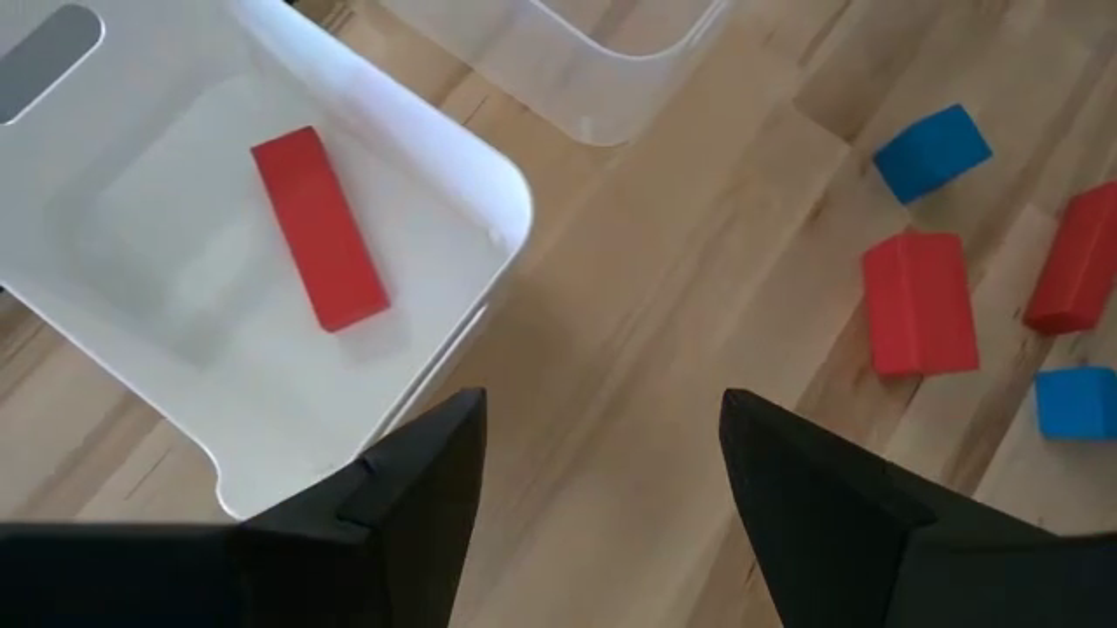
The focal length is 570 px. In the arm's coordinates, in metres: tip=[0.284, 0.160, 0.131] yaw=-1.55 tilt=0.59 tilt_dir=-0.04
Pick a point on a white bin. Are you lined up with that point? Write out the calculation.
White bin: at (444, 166)
Going straight down, the gripper lands at: (573, 440)
Gap right in the image ≈ -0.054 m
Gap up in the image ≈ 0.105 m
Image right, in the arm's axes = (cos(yaw), sin(yaw)) = (cos(-1.55), sin(-1.55)) = (0.021, -1.000)
Image up, in the arm's axes = (-sin(yaw), cos(yaw)) = (1.000, 0.021)
Move = gap right × image right + gap up × image up = -0.054 × (0.021, -1.000) + 0.105 × (1.000, 0.021) = (0.104, 0.056) m
Goal = tip + move = (0.284, 0.160) + (0.104, 0.056) = (0.388, 0.216) m
Length of the move = √(0.104² + 0.056²) = 0.118 m
Lined up (within 0.02 m)? 0.118 ≥ 0.02, so no
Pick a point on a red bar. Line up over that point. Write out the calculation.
Red bar: at (318, 227)
Going straight down, the gripper lands at: (573, 440)
Gap right in the image ≈ -0.112 m
Gap up in the image ≈ 0.091 m
Image right, in the arm's axes = (cos(yaw), sin(yaw)) = (cos(-1.55), sin(-1.55)) = (0.021, -1.000)
Image up, in the arm's axes = (-sin(yaw), cos(yaw)) = (1.000, 0.021)
Move = gap right × image right + gap up × image up = -0.112 × (0.021, -1.000) + 0.091 × (1.000, 0.021) = (0.089, 0.114) m
Goal = tip + move = (0.284, 0.160) + (0.089, 0.114) = (0.373, 0.274) m
Length of the move = √(0.089² + 0.114²) = 0.145 m
Already lined up (within 0.02 m)? 0.145 ≥ 0.02, so no
